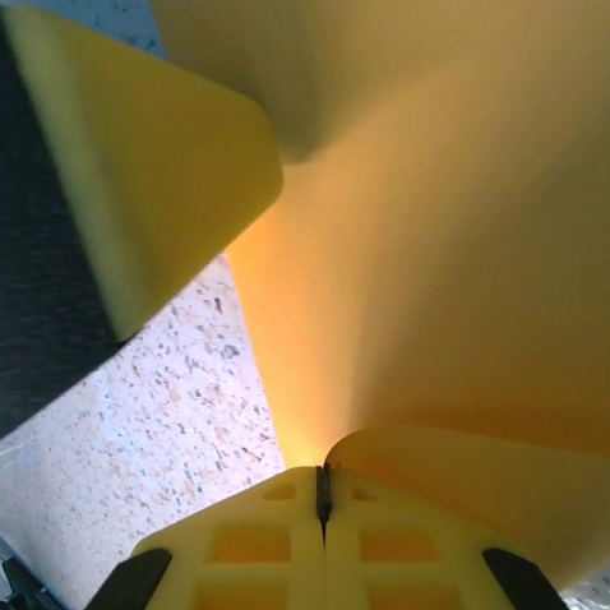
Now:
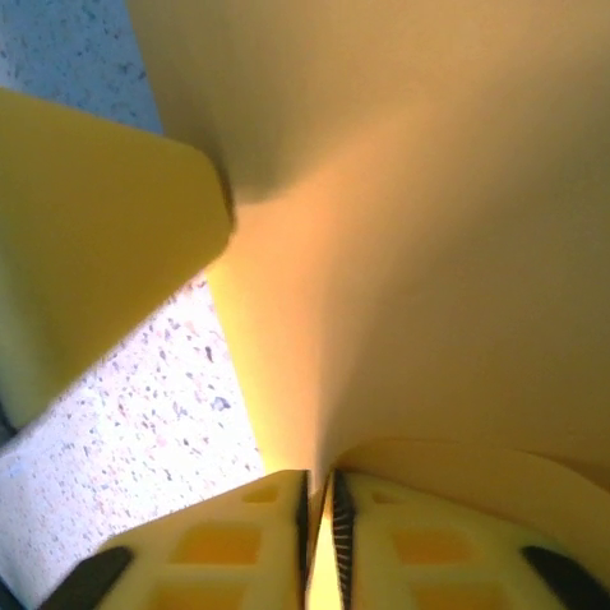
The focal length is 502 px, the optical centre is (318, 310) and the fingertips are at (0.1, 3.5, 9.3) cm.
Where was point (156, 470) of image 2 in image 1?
[170, 425]
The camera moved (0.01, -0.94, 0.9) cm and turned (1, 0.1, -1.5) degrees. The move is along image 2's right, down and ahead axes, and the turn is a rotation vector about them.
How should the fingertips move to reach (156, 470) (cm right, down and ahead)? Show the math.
In image 1: (170, 425)
Lens distortion: small
Corrected for the turn = (170, 425) rotated by (-1, -0.1, 1.5) degrees = (165, 430)
Parallax in y = 430 - 470 = -40 px
Pixels from centre = 430 - 310 = 120 px
Depth = (focal length · move down - pixels from centre · move ahead) / parallax = (502 · (-0.94) - 120 · 0.9) / (-40) = (-471.88 - 108) / (-40) = -579.88 / (-40) = 14.5 cm
Right of the camera = (x - centre x) · depth / focal length = (156 - 318) · 14.5 / 502 = -4.7 cm
Down from the camera = (y - centre y) · depth / focal length = (470 - 310) · 14.5 / 502 = 4.6 cm
From the fingertips = (right, down, depth) - fingertips = (-4.7, 4.6, 14.5) - (0.1, 3.5, 9.3) = (-4.8, 1.1, 5.2) cm
Between the fingers? no
